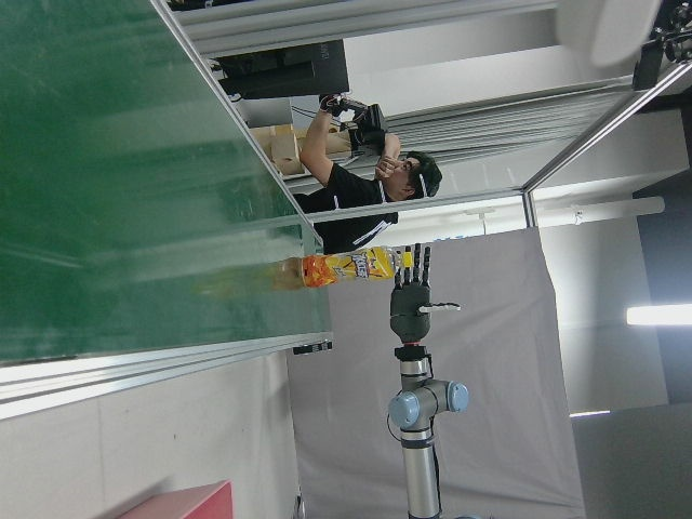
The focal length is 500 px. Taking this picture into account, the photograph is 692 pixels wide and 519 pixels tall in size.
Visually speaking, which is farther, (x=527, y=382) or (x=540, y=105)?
(x=540, y=105)

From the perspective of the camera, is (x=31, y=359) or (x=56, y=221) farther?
(x=56, y=221)

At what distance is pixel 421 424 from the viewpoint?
1.189 m

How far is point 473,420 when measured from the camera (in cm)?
164.8

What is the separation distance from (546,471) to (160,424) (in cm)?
134.9

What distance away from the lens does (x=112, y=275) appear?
0.253 m

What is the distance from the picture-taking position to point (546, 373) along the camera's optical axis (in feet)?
5.433

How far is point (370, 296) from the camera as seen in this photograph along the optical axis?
5.620 ft

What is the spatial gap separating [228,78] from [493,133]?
2067 mm

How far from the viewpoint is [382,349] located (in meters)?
1.684

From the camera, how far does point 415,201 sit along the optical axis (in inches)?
69.05

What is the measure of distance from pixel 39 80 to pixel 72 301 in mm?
96

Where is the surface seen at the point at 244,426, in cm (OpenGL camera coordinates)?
(-23.3, -38.1, -113.3)

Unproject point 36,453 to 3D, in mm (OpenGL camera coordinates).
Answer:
(-296, -185, -473)

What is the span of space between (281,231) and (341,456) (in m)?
1.093

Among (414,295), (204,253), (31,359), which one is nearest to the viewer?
(31,359)

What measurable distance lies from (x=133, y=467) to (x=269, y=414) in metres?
0.753

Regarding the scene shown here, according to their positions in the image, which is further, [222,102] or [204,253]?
[222,102]

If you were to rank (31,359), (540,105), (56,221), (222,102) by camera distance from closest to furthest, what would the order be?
1. (31,359)
2. (56,221)
3. (222,102)
4. (540,105)

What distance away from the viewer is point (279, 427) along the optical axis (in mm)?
1484

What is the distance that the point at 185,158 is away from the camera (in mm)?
389

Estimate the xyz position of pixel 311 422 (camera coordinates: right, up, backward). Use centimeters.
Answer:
(-12.0, -54.8, -167.4)

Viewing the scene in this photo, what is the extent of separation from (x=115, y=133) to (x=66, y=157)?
5.5 centimetres
